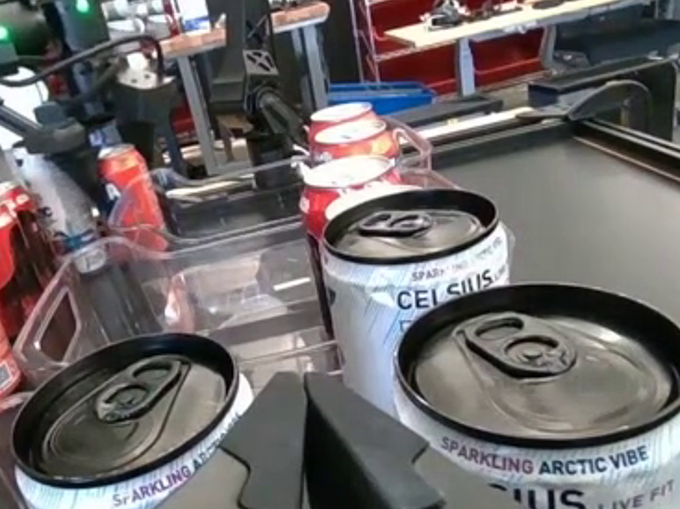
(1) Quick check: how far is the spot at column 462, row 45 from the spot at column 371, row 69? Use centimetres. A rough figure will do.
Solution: 80 cm
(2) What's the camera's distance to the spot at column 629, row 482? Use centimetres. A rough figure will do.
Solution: 10 cm
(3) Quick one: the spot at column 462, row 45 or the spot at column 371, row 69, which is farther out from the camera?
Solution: the spot at column 371, row 69
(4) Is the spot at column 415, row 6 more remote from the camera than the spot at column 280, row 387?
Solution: yes
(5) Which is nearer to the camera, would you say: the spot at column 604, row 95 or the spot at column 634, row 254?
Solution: the spot at column 634, row 254
